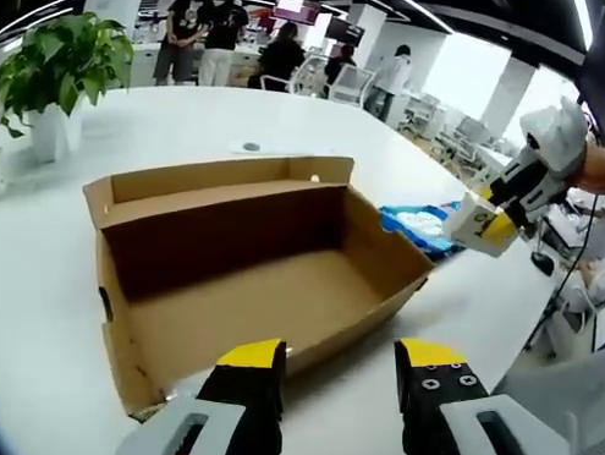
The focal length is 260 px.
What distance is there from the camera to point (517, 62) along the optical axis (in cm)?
275.4

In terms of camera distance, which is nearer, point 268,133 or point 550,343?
point 268,133

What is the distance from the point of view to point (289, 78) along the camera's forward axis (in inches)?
96.57

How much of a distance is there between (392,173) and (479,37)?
5.568 metres

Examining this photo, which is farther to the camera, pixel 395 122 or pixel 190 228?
pixel 395 122

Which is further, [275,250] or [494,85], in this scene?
[494,85]

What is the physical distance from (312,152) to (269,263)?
36.1 cm

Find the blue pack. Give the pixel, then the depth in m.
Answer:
(425,225), 0.388 m

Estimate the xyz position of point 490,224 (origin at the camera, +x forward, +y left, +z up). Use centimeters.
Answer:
(24.8, -22.1, 0.4)

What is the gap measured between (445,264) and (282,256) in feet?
0.912

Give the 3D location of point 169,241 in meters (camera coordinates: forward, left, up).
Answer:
(0.224, 0.128, -0.013)

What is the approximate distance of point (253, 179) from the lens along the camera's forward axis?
409mm

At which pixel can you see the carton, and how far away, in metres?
(482, 221), 0.249 metres

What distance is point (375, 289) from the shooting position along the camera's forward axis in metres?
0.306

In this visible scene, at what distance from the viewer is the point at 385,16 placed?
15.638ft

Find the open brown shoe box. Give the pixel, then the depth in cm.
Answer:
(248,268), 29.4 cm

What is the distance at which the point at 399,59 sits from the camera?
3.053m

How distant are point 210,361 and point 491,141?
4.795m

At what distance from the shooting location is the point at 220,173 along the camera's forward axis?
0.374m

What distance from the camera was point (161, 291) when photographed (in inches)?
9.45

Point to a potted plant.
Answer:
(59, 66)
